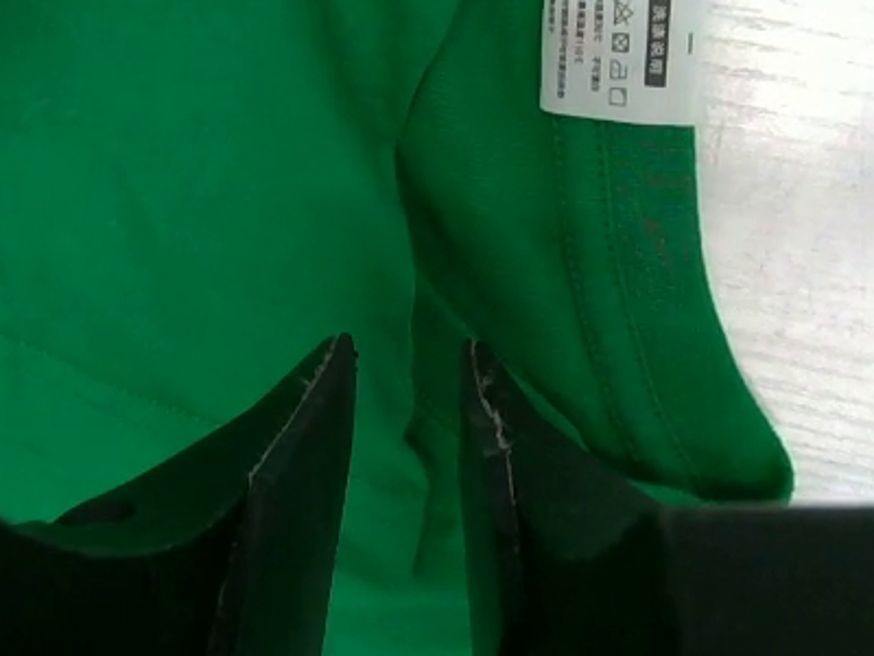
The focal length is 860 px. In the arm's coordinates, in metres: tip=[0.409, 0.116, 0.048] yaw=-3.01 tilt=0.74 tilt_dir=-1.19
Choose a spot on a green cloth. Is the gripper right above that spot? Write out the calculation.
Green cloth: pixel (156, 101)
Going straight down, the gripper lands at: (443, 319)
Error right in the image ≈ -0.061 m
Error up in the image ≈ 0.044 m
Image right, in the arm's axes = (cos(yaw), sin(yaw)) = (cos(-3.01), sin(-3.01)) = (-0.991, -0.131)
Image up, in the arm's axes = (-sin(yaw), cos(yaw)) = (0.131, -0.991)
Move = error right × image right + error up × image up = -0.061 × (-0.991, -0.131) + 0.044 × (0.131, -0.991) = (0.066, -0.036) m
Goal = tip + move = (0.409, 0.116) + (0.066, -0.036) = (0.475, 0.080) m
Distance to move = √(0.066² + (-0.036)²) = 0.075 m
Lined up (within 0.02 m)? 0.075 ≥ 0.02, so no
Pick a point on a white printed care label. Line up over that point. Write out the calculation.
White printed care label: pixel (626, 7)
Going straight down, the gripper lands at: (443, 319)
Error right in the image ≈ 0.034 m
Error up in the image ≈ 0.061 m
Image right, in the arm's axes = (cos(yaw), sin(yaw)) = (cos(-3.01), sin(-3.01)) = (-0.991, -0.131)
Image up, in the arm's axes = (-sin(yaw), cos(yaw)) = (0.131, -0.991)
Move = error right × image right + error up × image up = 0.034 × (-0.991, -0.131) + 0.061 × (0.131, -0.991) = (-0.026, -0.065) m
Goal = tip + move = (0.409, 0.116) + (-0.026, -0.065) = (0.383, 0.051) m
Distance to move = √((-0.026)² + (-0.065)²) = 0.070 m
Lined up already (within 0.02 m)? 0.070 ≥ 0.02, so no
